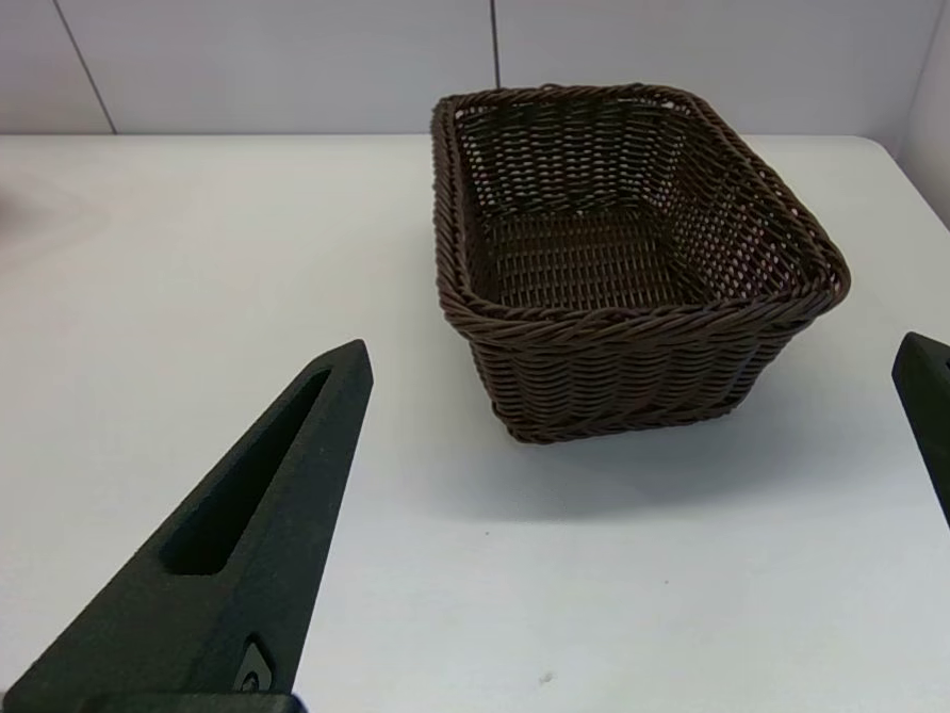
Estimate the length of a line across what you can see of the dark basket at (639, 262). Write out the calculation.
Actual span ≈ 19.1 cm
Opposite edges: (437, 277), (820, 226)
Apparent span = √((820 - 437)² + (277 - 226)²) = 386 px
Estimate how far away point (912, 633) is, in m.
0.278
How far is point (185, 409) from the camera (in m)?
0.390
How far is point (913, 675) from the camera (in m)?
0.264
